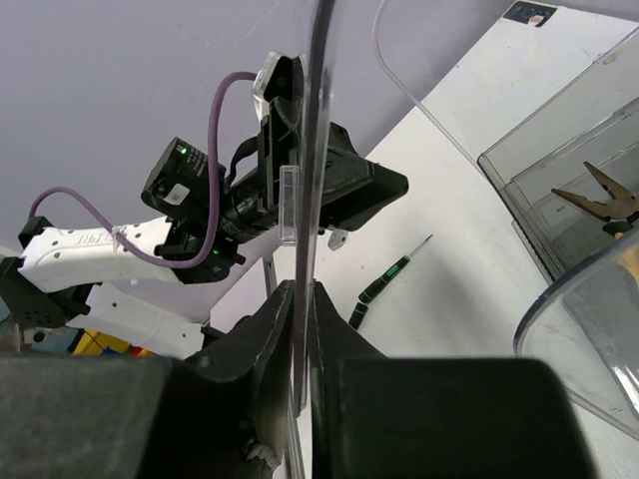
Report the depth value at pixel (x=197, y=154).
around 35.1 cm
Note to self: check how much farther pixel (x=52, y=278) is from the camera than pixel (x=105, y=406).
around 42.5 cm
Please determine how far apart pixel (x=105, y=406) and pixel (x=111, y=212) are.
around 89.5 cm
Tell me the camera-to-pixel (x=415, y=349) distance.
around 50.7 cm
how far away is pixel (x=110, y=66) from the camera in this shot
around 66.0 cm
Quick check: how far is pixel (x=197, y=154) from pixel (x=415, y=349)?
around 35.6 cm
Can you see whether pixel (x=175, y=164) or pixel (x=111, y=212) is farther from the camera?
pixel (x=111, y=212)
